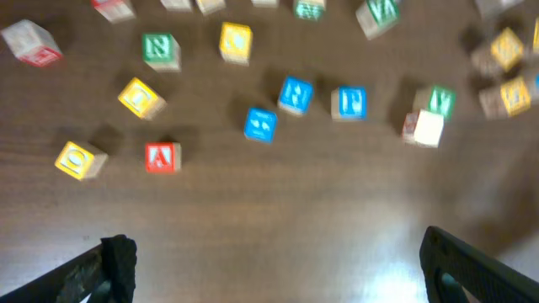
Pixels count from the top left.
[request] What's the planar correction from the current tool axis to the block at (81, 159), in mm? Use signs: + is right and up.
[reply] (-199, -61)
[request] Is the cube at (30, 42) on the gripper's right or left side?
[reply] left
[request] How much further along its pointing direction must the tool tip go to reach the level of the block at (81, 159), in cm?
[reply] 18.2
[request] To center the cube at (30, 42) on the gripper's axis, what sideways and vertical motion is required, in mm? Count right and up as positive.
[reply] (-247, 51)
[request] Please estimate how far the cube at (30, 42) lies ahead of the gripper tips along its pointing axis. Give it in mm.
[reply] 230
